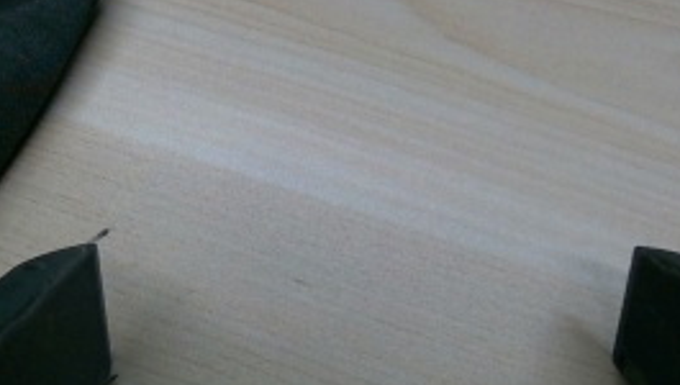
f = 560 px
Input: Who's closer to the camera, the point at 201,270 or the point at 304,93?
Output: The point at 201,270 is in front.
Input: Who's closer to the camera, the point at 624,340 or the point at 632,68?
Output: The point at 624,340 is in front.
Input: How far is the point at 142,309 from where the picture was taken (centimetres)?
Output: Maybe 11.1 centimeters.
Input: What distance separates the point at 422,180 from the camera (centimetres)?
Output: Roughly 13.0 centimeters.
Input: Range to the point at 3,201 (centimetres)?
Output: It's about 12.2 centimeters away.
Input: Using depth, how far is the point at 142,309 from the point at 201,270 (centimetres)?
Output: My estimate is 1.4 centimeters.
